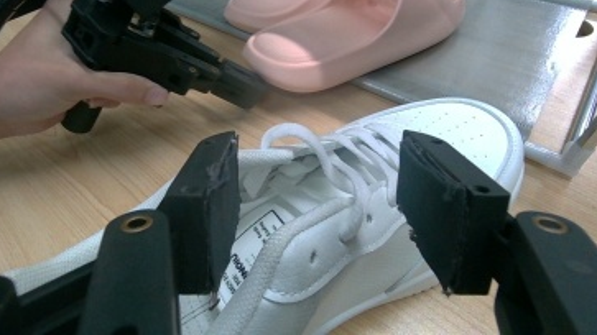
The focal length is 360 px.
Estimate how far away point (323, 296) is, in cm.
11.9
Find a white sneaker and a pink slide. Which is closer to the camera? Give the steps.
White sneaker: at (326, 260), depth ≈ 11.6 cm
Pink slide: at (300, 55), depth ≈ 29.6 cm
Compare the depths: 11.6 < 29.6
Answer: white sneaker
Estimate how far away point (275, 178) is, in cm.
17.5
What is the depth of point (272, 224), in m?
0.17
